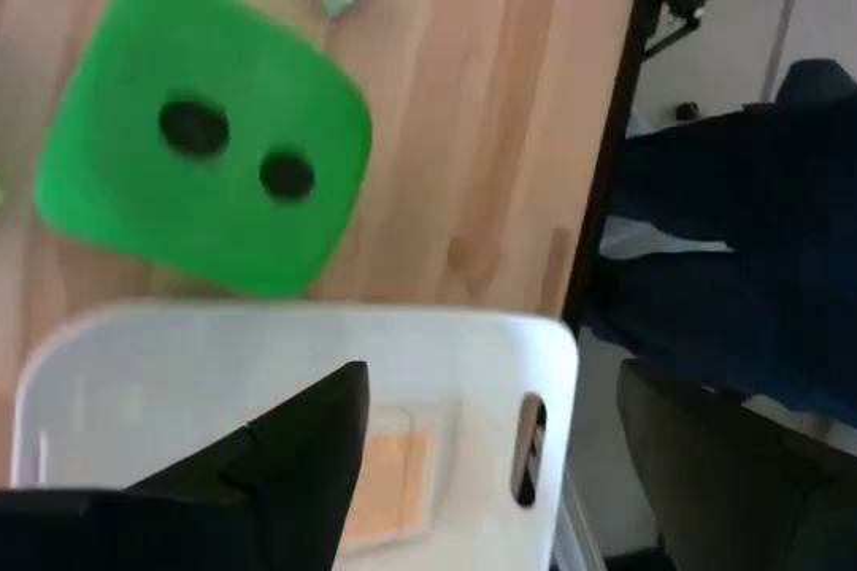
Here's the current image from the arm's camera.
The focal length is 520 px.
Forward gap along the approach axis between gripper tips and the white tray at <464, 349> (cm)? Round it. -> Approx. 14 centimeters.
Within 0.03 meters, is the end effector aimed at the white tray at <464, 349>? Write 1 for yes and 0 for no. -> 0
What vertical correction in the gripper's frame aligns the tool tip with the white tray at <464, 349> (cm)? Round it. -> 6 centimeters down.
